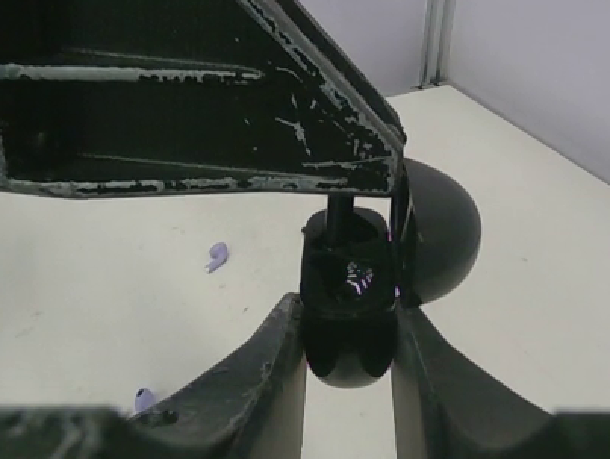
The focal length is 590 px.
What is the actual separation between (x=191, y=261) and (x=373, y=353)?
1.390ft

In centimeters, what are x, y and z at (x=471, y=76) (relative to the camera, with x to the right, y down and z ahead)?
(24.0, -22.0, 83.2)

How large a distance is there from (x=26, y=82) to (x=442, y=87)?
0.79m

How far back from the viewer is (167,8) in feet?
0.37

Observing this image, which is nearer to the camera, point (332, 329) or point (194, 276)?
point (332, 329)

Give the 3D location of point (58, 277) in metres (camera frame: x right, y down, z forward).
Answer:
(-0.208, 0.041, 0.516)

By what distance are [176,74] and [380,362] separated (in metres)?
0.07

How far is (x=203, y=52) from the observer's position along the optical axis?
11.6cm

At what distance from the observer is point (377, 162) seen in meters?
0.12

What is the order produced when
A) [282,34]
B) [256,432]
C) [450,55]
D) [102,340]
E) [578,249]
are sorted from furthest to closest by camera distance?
[450,55]
[578,249]
[102,340]
[282,34]
[256,432]

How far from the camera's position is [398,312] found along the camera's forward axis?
12.5cm

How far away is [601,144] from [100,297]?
55.7 centimetres

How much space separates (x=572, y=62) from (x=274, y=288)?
44.7 cm

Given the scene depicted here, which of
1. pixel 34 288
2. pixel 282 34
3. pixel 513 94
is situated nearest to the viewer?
pixel 282 34

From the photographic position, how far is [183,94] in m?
0.12

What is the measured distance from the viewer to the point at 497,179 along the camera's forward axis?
0.64m

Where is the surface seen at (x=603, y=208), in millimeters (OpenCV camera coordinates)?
(315, -23, 596)

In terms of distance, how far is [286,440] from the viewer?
3.88 inches

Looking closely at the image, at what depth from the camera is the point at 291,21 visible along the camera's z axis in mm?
117

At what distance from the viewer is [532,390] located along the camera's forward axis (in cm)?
41.3

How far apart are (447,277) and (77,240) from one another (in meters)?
0.50

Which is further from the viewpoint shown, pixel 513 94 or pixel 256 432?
pixel 513 94
